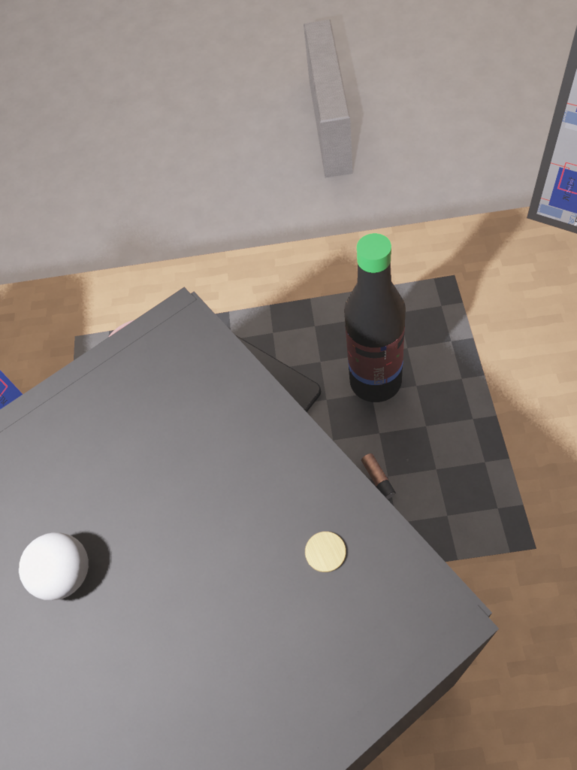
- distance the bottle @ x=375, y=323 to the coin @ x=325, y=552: 29 cm
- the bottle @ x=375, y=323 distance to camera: 65 cm
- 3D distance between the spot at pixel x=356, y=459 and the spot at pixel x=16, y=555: 40 cm
